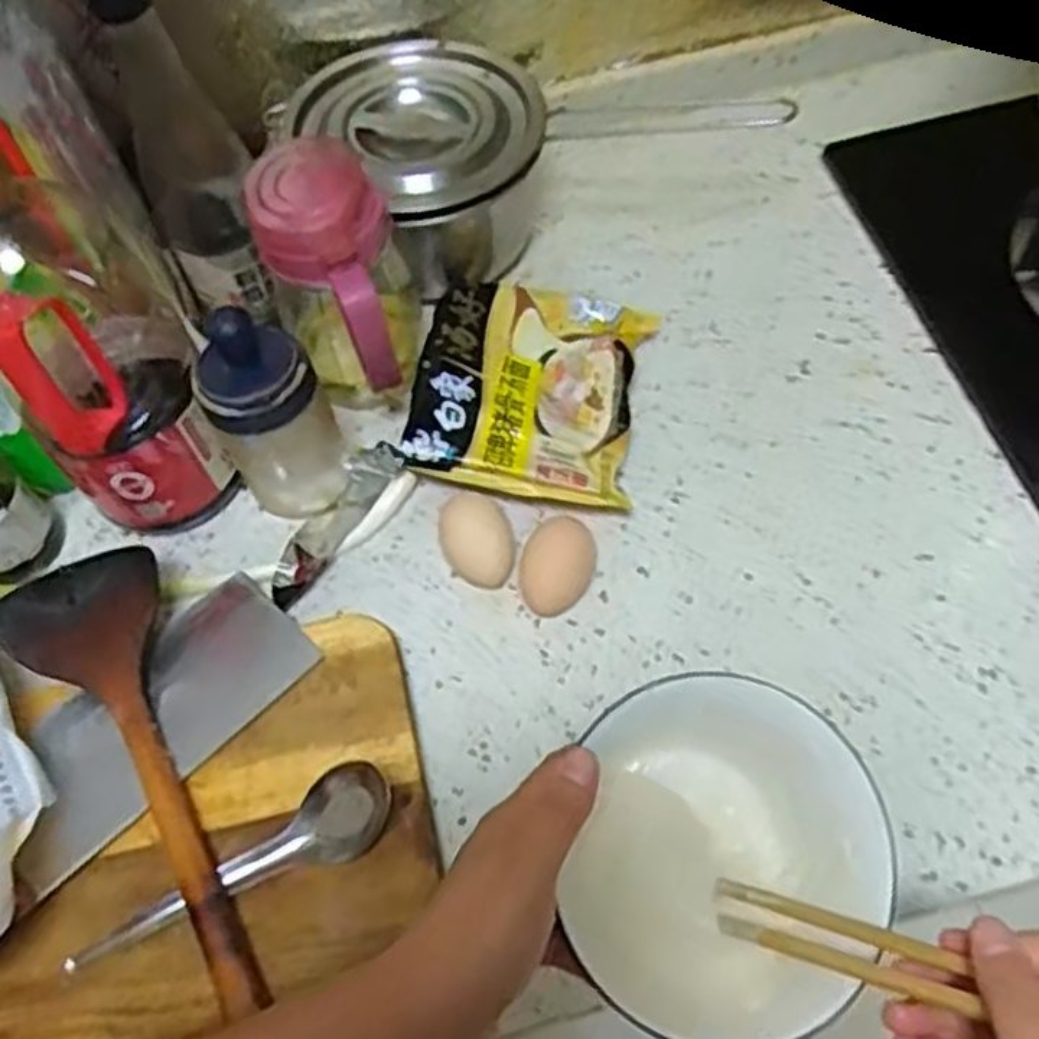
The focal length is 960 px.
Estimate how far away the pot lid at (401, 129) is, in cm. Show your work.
Endpoints: (280, 129), (546, 129)
Physical span ≈ 17.6 cm
Span in the image = 546 − 280 = 266 px
Depth = focal length × physical span ÷ span in the image = 960 × 17.6 ÷ 266 = 63.5 cm
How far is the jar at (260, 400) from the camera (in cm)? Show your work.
Endpoints: (218, 308), (322, 514)
Physical span ≈ 13.2 cm
Span in the image = √((322 − 218)² + (514 − 308)²) = 231 px
Depth = focal length × physical span ÷ span in the image = 960 × 13.2 ÷ 231 = 54.9 cm
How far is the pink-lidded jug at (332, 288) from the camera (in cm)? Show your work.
Endpoints: (293, 139), (390, 408)
Physical span ≈ 17.2 cm
Span in the image = √((390 − 293)² + (408 − 139)²) = 286 px
Depth = focal length × physical span ÷ span in the image = 960 × 17.2 ÷ 286 = 57.7 cm
